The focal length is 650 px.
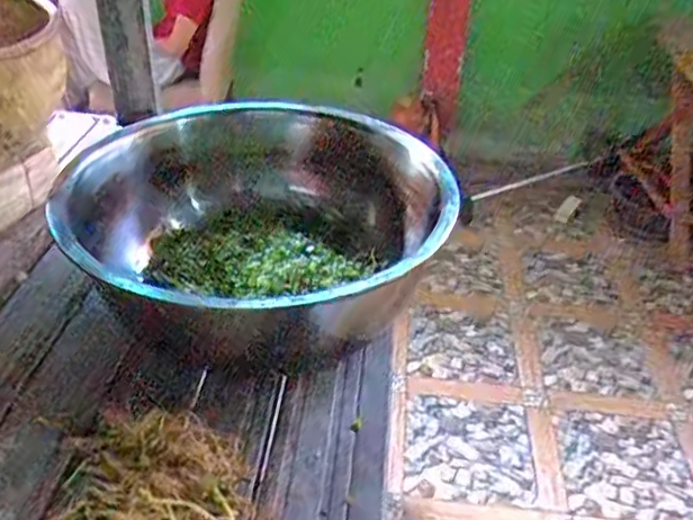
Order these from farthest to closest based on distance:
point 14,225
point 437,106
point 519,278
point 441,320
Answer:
point 519,278 → point 441,320 → point 437,106 → point 14,225

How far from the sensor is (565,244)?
2586mm

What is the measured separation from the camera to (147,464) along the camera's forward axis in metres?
0.508

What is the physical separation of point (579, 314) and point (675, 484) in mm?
705

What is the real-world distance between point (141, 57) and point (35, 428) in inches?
23.36

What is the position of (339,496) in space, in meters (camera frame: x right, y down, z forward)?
(-0.006, 0.191, 0.522)

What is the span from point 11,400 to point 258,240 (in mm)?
284

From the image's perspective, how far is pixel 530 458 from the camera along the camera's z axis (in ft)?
5.642

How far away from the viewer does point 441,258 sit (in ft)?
7.426

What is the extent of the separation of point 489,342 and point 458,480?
1.807 feet

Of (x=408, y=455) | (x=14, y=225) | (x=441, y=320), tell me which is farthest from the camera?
(x=441, y=320)

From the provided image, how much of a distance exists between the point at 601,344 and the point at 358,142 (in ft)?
5.659

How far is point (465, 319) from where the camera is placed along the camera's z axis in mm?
2145

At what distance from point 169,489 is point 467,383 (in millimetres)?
1512

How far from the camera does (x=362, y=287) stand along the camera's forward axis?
51.7 cm

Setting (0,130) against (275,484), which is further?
(0,130)

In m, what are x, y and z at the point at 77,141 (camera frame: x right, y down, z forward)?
(-0.440, -0.194, 1.057)

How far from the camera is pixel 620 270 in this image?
8.682ft

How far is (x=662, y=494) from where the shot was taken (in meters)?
1.673

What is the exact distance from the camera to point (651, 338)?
7.477 feet

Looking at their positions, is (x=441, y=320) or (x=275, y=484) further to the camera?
(x=441, y=320)

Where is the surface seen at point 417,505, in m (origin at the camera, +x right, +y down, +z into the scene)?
(0.171, 0.590, 1.553)

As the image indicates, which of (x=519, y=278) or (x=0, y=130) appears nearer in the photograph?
(x=0, y=130)
